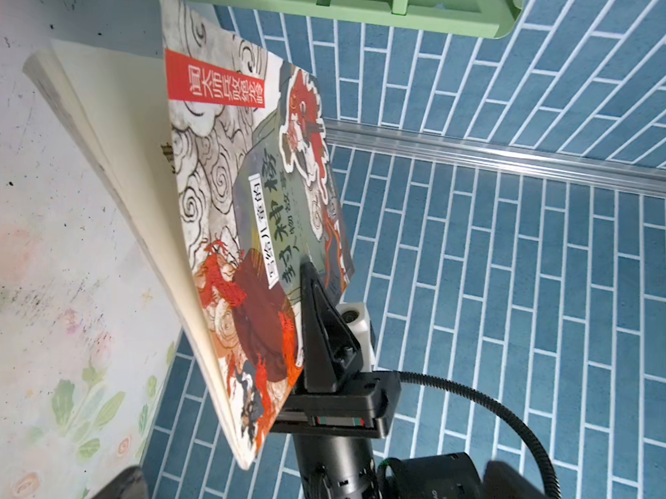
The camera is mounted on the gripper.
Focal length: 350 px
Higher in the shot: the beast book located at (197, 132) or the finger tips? The beast book located at (197, 132) is higher in the shot.
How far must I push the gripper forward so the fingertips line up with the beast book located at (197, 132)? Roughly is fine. The fingertips would draw even with the beast book located at (197, 132) after a forward move of 8 cm.
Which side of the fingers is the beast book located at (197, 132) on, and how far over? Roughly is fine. The lateral shift required before the jaws line up with the beast book located at (197, 132) is 5 cm left.
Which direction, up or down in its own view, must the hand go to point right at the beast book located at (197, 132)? To line up on the beast book located at (197, 132), the camera view shows the gripper should go up.
